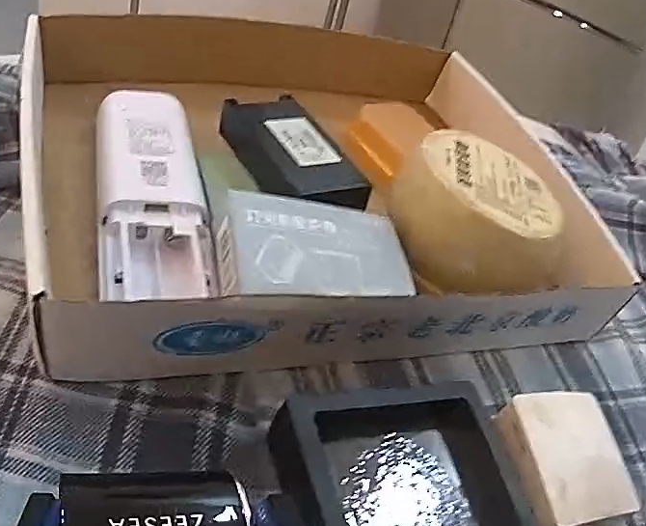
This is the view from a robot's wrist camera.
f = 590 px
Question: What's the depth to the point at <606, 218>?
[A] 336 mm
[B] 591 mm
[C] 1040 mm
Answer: [A] 336 mm

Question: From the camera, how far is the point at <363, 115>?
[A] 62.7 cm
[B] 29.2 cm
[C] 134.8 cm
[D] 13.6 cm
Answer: [B] 29.2 cm

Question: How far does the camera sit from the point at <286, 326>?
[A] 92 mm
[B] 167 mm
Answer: [B] 167 mm

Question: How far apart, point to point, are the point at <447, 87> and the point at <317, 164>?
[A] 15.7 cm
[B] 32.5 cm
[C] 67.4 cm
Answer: [A] 15.7 cm

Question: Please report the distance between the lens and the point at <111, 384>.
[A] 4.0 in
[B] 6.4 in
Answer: [B] 6.4 in

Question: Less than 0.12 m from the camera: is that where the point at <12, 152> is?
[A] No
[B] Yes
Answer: [A] No

